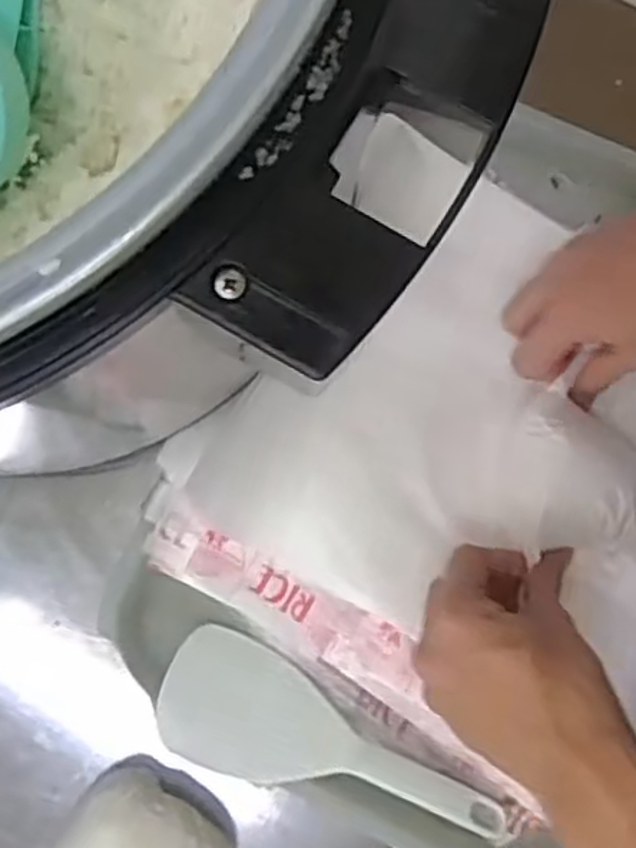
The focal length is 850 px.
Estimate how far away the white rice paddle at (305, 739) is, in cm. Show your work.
Endpoints: (166, 670), (508, 842)
Physical size ≈ 20.5 cm
Apparent size = sqrt((508 - 166)^2 + (842 - 670)^2) = 383 px
Distance = focal length * physical size / apparent size = 850 * 20.5 / 383 = 45.5 cm
